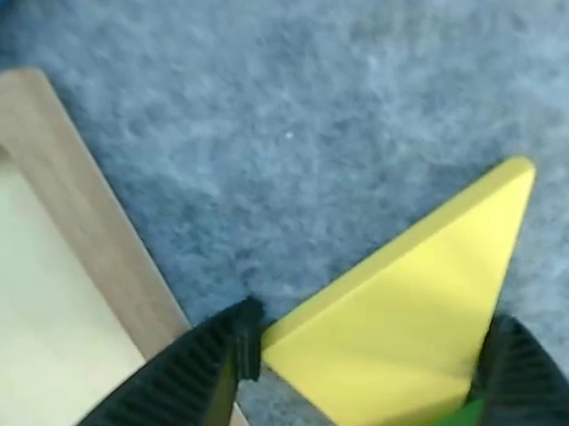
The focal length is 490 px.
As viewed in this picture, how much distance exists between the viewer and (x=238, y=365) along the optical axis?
4.17 inches

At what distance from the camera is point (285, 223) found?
104mm

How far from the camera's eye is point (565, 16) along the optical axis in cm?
8.7

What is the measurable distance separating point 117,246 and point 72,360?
0.130 ft

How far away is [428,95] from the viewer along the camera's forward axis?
93mm

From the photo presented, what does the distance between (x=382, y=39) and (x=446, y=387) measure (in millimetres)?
76

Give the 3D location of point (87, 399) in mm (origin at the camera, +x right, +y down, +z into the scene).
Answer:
(-49, 47, 124)

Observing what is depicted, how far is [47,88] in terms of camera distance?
0.297 ft

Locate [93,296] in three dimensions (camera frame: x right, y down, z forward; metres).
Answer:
(-0.043, 0.019, 0.111)

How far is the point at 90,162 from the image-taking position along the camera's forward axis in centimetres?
9.4

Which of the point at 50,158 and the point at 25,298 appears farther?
the point at 25,298

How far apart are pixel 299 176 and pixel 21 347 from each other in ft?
0.256

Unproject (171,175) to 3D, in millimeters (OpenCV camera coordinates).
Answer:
(-23, -8, 101)

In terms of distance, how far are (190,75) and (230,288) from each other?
0.047 m

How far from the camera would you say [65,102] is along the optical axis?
96 mm

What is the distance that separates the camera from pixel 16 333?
0.379 feet

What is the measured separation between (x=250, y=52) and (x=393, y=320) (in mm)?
61

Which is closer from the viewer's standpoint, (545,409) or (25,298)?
(545,409)

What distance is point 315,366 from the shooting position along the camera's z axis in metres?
0.110

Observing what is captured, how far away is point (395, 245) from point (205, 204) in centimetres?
4.0

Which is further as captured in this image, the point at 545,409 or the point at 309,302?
the point at 309,302
